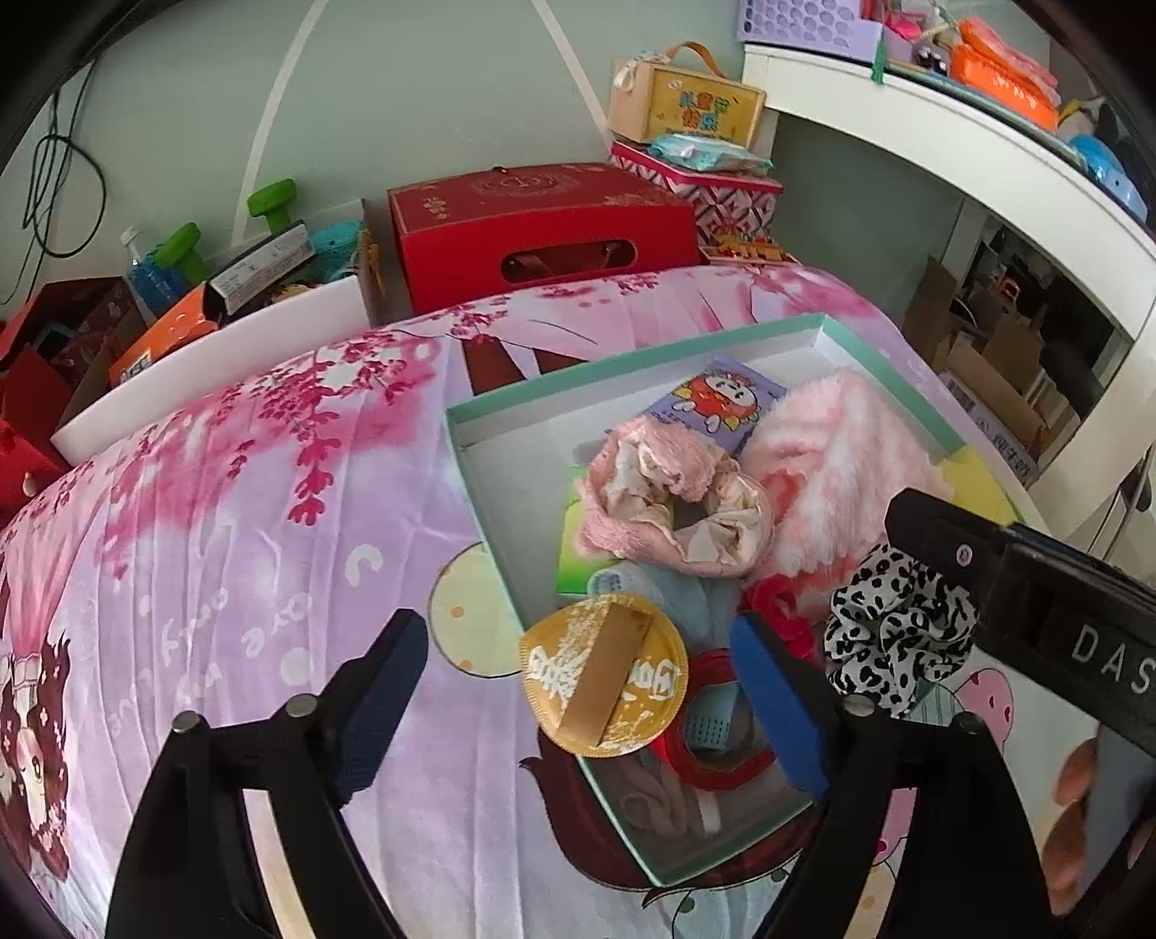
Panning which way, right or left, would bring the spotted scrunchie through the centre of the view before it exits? right
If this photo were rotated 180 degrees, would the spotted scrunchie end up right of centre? no
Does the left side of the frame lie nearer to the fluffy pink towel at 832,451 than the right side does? no
